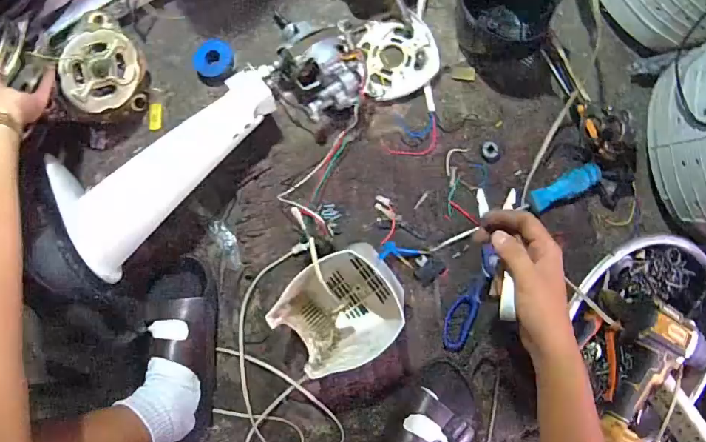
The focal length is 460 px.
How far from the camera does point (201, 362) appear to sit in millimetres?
554

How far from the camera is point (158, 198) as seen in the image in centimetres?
47.6

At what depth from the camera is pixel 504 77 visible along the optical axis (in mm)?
575

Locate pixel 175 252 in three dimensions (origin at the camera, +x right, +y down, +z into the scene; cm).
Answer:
(-23.6, 4.4, 58.1)

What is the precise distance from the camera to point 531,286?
14.30 inches

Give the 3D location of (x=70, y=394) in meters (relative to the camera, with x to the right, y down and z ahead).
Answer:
(-0.324, 0.209, 0.435)

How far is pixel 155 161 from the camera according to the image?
0.470 meters

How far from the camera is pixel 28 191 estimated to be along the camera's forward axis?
1.292 ft

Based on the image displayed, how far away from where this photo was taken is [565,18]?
576 millimetres

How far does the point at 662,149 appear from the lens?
493 millimetres

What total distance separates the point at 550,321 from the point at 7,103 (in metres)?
0.516

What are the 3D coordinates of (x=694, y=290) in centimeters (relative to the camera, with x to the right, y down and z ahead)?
(48.6, 9.9, 50.5)

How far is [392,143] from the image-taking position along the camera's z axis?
0.582m

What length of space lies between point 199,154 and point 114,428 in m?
0.311

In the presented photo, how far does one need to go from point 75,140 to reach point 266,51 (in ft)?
1.030

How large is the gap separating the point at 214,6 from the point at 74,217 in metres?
0.370
